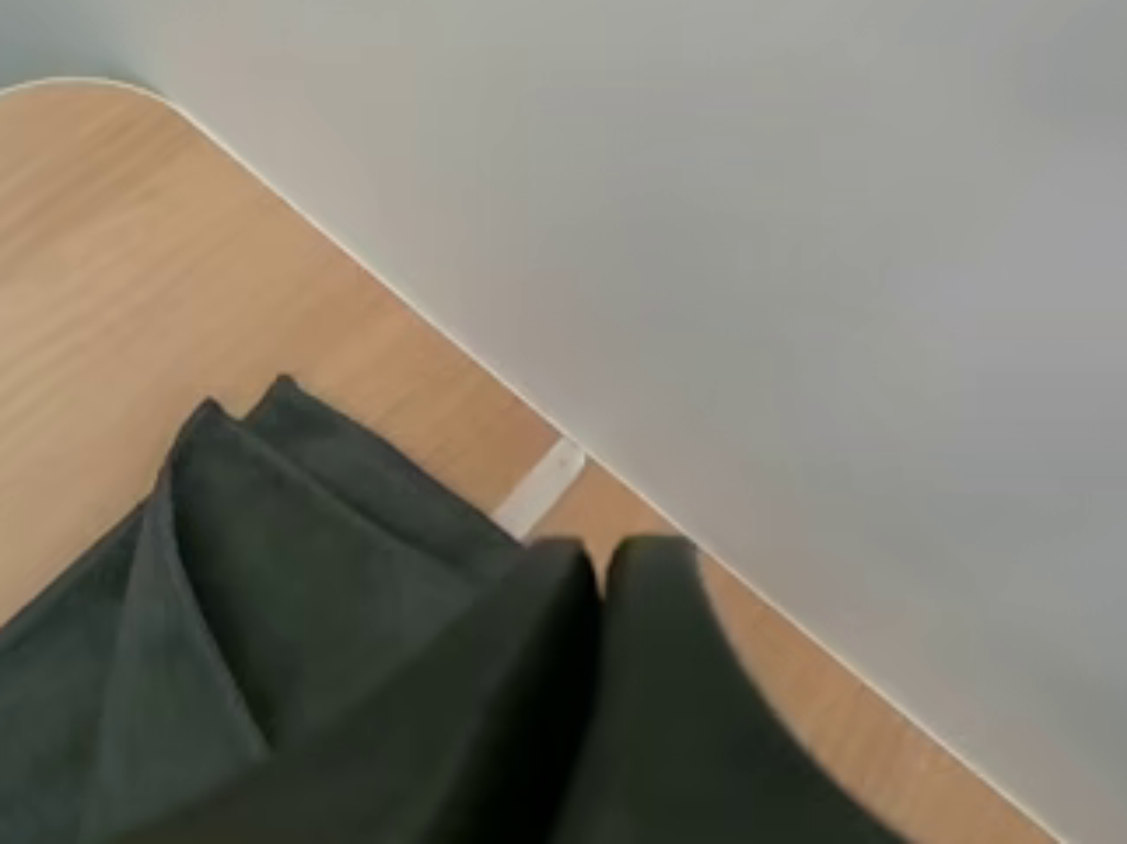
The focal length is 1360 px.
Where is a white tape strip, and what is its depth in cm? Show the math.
Pixel: (554, 474)
Endpoints: (504, 529), (579, 445)
Apparent size = √((579 − 504)² + (529 − 445)²) = 113 px
Actual size ≈ 3.3 cm
Depth = focal length × actual size ÷ apparent size = 1360 × 3.3 ÷ 113 = 39.7 cm
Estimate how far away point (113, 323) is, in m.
0.396
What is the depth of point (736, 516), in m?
0.376
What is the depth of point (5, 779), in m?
0.325
